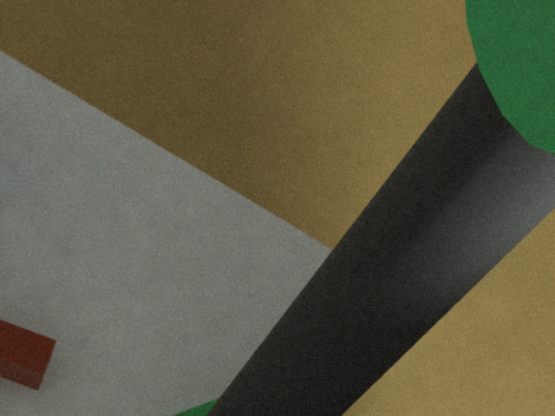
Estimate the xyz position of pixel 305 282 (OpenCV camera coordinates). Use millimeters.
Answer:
(19, 50, 1275)

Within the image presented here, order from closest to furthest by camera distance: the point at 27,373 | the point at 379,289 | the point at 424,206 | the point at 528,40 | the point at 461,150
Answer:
the point at 528,40, the point at 461,150, the point at 424,206, the point at 379,289, the point at 27,373

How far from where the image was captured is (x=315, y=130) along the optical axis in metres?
2.310

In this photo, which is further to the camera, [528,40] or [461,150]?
[461,150]

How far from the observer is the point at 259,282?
1.268m

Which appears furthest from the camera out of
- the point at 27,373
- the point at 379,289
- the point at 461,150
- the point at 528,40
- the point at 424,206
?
the point at 27,373

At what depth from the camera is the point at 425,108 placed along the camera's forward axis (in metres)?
2.354

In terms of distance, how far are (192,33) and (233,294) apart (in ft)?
3.628

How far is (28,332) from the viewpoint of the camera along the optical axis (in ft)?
3.894

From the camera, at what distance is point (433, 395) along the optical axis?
7.218ft

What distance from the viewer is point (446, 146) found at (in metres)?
0.629

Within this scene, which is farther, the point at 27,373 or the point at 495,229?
the point at 27,373

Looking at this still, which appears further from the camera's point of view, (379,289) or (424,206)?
(379,289)

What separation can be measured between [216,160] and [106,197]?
998 mm

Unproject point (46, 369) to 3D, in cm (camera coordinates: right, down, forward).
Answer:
(-14.7, 10.3, 120.9)

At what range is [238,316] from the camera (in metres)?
1.255

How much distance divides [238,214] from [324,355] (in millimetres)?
485

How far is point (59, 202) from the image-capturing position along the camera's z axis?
1.263m

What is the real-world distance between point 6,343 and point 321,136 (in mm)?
1162

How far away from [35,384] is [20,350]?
29 millimetres

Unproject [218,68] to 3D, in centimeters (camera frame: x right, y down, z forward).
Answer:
(-7.2, -17.0, 231.8)

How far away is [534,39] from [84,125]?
0.787m

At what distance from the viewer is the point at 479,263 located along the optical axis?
678 mm
